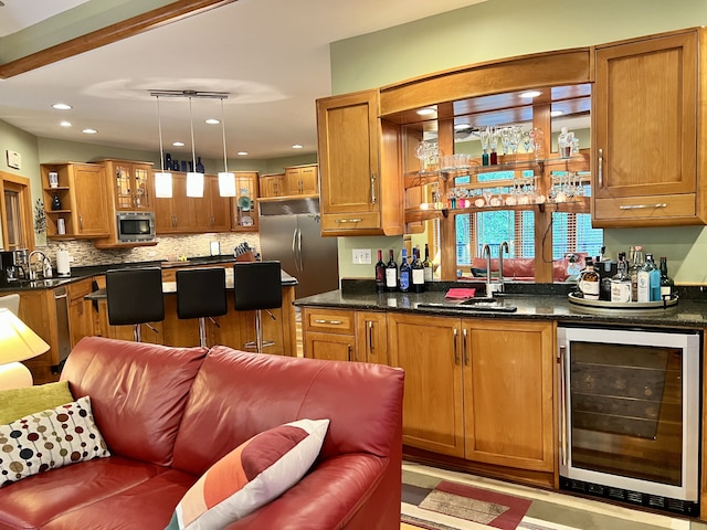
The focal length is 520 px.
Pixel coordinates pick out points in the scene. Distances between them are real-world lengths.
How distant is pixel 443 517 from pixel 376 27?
2968mm

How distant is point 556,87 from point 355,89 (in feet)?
4.69

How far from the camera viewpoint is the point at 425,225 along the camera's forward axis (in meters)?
3.67

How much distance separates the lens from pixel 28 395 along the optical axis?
7.20 feet

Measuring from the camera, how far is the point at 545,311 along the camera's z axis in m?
2.62

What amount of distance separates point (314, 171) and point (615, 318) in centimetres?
631

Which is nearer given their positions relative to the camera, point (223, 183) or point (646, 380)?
point (646, 380)

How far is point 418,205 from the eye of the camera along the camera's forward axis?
12.0 feet

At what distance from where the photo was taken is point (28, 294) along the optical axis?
197 inches

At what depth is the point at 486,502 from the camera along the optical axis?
101 inches

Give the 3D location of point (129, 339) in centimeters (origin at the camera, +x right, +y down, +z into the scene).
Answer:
(-197, 66, 455)

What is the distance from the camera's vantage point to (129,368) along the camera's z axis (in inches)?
88.7

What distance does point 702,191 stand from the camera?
8.16 ft

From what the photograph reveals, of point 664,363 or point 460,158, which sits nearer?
point 664,363

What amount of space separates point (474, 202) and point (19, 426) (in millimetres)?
2659

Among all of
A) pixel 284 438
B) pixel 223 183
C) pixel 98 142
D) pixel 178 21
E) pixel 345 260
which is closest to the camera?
pixel 284 438

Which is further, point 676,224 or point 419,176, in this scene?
point 419,176

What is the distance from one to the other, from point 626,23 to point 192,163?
707 centimetres

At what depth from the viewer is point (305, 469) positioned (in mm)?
1504

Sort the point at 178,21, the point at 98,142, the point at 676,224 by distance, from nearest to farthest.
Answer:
the point at 676,224
the point at 178,21
the point at 98,142

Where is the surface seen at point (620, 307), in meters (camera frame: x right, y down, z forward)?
(1.32, 0.21, 2.56)

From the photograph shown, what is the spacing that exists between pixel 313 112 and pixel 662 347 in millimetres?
4523

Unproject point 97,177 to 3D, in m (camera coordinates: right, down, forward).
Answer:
(-3.46, -1.19, 7.01)
